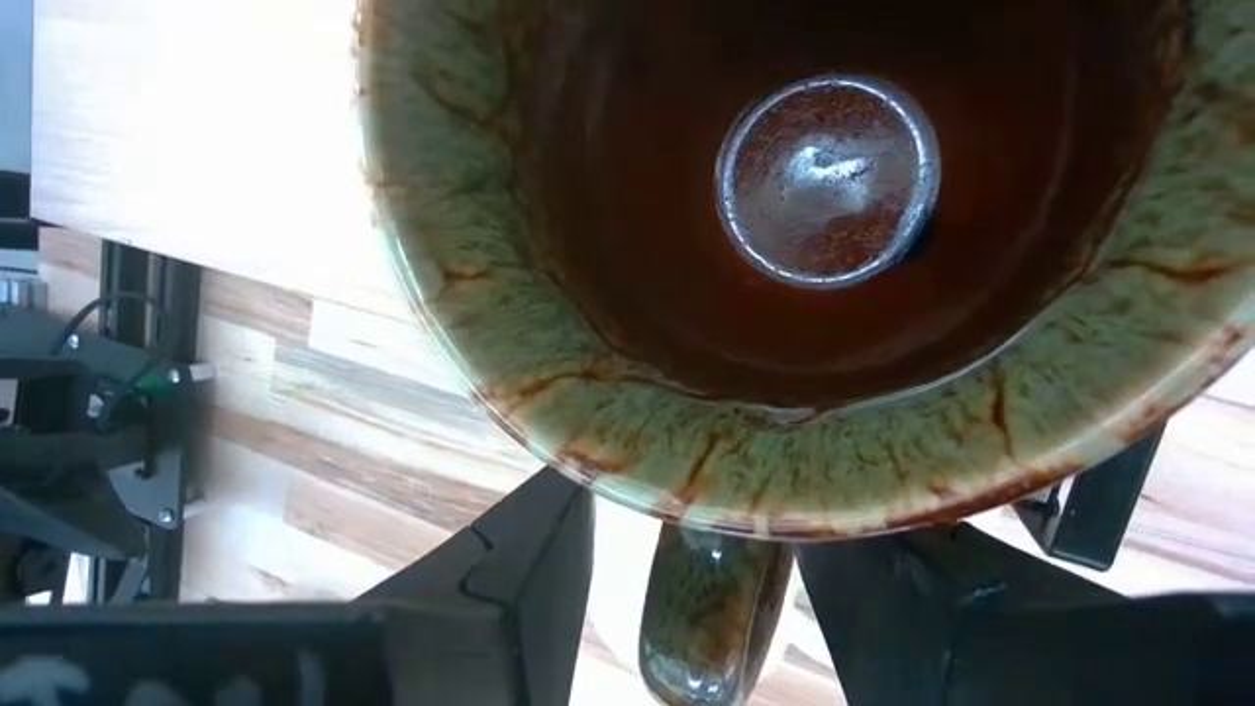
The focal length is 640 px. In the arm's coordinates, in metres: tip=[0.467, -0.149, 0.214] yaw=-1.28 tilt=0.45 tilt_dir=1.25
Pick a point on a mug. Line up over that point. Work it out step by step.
Mug: at (820, 246)
Where the gripper would land: (816, 348)
Error right in the picture ≈ 0.018 m
Error up in the picture ≈ 0.039 m
Picture right, in the arm's axes = (cos(yaw), sin(yaw)) = (cos(-1.28), sin(-1.28)) = (0.287, -0.958)
Picture up, in the arm's axes = (-sin(yaw), cos(yaw)) = (0.958, 0.287)
Move = error right · picture right + error up · picture up = 0.018 · (0.287, -0.958) + 0.039 · (0.958, 0.287) = (0.043, -0.006) m
Target = tip + move = (0.467, -0.149) + (0.043, -0.006) = (0.510, -0.155) m
Length of the move = √(0.043² + (-0.006)²) = 0.043 m
Lined up already (within 0.02 m)? 0.043 ≥ 0.02, so no
